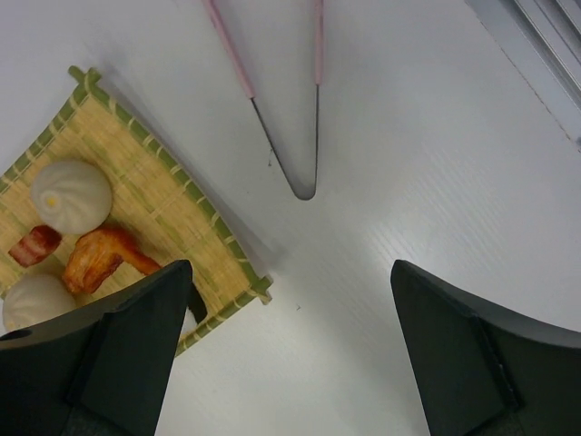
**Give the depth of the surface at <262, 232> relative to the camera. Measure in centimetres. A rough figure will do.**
29cm

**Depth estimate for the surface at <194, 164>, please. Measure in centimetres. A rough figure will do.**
29cm

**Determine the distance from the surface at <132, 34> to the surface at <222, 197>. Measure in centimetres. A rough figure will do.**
14cm

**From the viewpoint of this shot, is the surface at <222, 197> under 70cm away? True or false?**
true

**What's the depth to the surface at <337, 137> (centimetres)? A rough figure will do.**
27cm

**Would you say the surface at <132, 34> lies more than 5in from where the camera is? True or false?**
true

